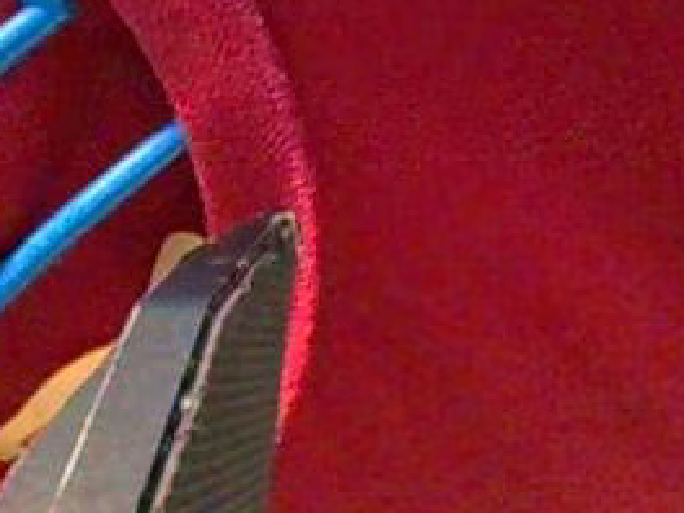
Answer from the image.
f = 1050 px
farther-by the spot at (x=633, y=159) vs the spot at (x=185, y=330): 158 mm
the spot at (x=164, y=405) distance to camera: 83 mm
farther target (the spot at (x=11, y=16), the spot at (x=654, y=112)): The spot at (x=654, y=112)
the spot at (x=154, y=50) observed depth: 182 mm
